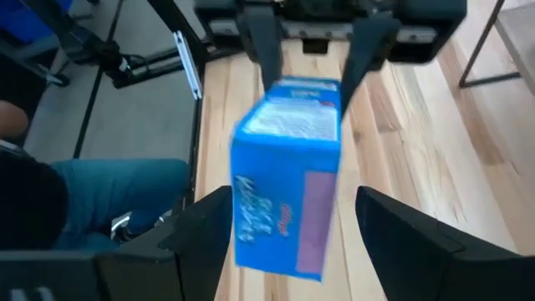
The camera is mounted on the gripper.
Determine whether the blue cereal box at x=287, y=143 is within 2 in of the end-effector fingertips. yep
